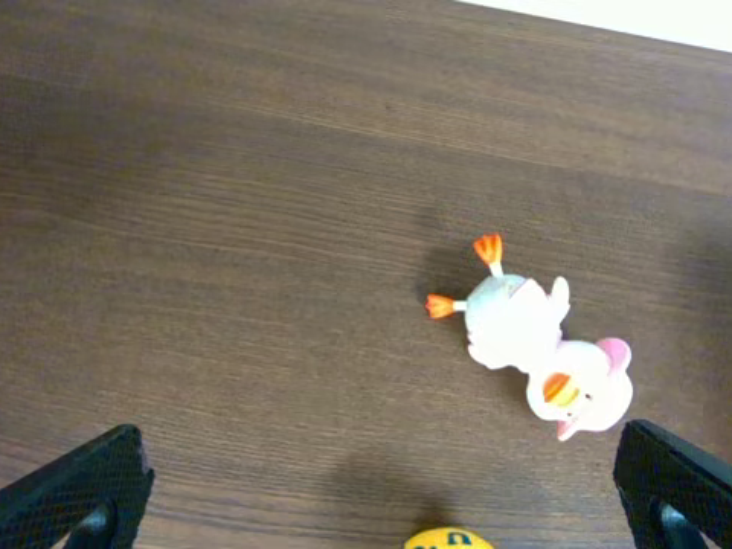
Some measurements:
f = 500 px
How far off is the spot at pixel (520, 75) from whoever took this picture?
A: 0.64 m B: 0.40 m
B: 0.40 m

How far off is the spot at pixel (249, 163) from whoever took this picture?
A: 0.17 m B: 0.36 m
B: 0.36 m

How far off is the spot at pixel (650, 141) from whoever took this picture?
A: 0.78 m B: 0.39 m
B: 0.39 m

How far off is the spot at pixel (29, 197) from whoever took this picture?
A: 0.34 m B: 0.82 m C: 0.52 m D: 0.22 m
A: 0.34 m

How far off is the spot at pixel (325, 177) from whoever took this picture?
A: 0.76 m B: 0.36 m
B: 0.36 m

